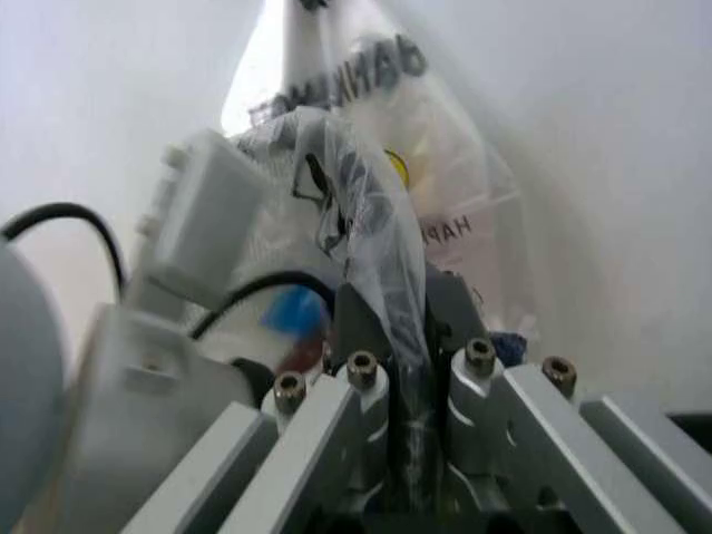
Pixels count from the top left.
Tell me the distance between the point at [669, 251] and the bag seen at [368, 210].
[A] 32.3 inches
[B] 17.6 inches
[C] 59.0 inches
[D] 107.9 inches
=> [B]
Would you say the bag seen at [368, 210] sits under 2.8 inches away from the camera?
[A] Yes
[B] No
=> [B]
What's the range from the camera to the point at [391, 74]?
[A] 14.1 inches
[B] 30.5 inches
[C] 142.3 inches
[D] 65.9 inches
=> [A]
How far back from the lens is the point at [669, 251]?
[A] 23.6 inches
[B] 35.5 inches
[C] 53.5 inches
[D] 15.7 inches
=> [D]
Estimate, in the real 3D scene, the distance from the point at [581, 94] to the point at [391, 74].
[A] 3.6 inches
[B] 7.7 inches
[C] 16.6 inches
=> [B]
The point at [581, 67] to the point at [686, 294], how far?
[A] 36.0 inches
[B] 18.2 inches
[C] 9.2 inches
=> [C]
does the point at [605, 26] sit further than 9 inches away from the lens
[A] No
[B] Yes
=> [B]
